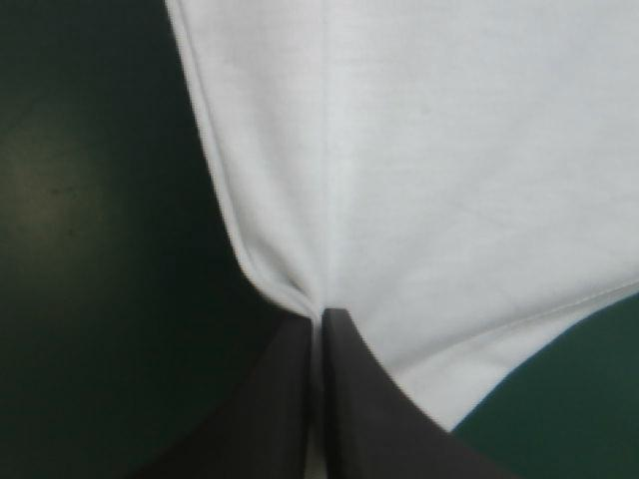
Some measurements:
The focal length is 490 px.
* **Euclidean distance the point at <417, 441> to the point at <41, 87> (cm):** 13.4
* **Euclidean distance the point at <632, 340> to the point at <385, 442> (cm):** 16.5
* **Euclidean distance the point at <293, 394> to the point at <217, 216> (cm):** 8.6
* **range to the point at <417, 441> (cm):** 6.6
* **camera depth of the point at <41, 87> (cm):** 14.0
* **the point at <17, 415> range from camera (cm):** 16.2
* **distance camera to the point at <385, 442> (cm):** 6.6
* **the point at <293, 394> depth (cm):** 8.0
